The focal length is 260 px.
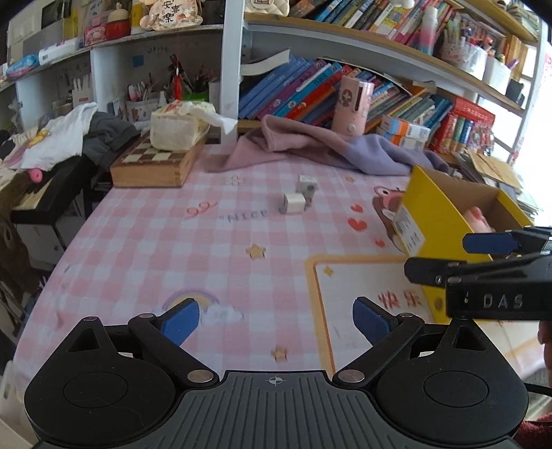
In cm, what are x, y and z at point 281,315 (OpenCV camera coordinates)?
(0.4, 8.3, 27.0)

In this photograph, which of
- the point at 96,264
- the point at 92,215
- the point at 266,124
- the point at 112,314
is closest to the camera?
the point at 112,314

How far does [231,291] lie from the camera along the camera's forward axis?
0.287 meters

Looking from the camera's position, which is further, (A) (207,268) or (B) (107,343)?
(A) (207,268)

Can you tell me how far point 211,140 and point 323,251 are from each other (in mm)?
438

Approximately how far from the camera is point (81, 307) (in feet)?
0.773

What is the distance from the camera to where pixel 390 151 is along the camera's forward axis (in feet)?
1.818

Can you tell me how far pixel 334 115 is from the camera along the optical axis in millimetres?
593

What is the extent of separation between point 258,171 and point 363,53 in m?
0.550

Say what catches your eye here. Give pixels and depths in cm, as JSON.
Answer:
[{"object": "table", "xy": [145, 241], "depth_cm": 32.8}]

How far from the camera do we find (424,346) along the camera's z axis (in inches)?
3.18

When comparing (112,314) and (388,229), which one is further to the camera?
(388,229)

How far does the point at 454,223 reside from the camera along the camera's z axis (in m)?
0.257

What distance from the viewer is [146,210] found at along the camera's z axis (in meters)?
0.380

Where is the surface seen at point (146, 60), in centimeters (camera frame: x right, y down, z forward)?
(-45.4, -61.7, 64.8)

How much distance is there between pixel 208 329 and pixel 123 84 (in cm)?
84.7

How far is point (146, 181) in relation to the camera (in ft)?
1.371

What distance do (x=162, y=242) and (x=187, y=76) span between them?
63.2 cm
